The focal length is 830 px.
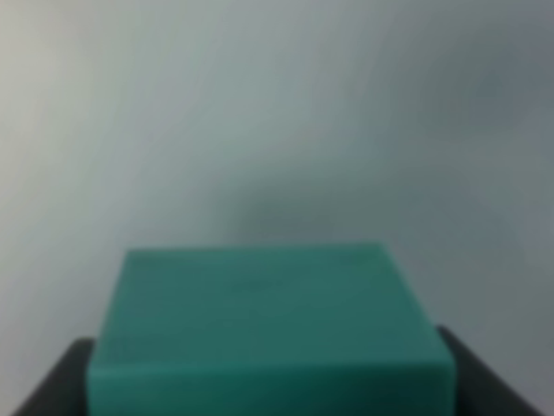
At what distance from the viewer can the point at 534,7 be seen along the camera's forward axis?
0.195 m

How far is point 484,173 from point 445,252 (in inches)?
0.83

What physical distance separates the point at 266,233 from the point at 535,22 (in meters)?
0.079

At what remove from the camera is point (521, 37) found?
19.6 cm

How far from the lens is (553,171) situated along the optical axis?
0.668 feet

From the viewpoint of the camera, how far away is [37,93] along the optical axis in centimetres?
18.5

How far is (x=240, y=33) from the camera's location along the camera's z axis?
18.8 centimetres

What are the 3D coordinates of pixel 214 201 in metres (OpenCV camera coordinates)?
(-0.015, -0.001, 0.195)

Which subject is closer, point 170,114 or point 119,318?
point 119,318

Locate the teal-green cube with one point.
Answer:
(271,363)

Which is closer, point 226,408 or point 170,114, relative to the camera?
point 226,408

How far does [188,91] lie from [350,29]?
1.58 inches

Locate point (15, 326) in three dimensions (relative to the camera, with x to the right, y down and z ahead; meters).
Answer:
(-0.061, 0.028, 0.194)

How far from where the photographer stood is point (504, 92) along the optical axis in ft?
0.651

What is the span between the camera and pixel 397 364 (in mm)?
112

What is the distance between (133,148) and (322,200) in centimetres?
4.6

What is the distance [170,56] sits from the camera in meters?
0.188
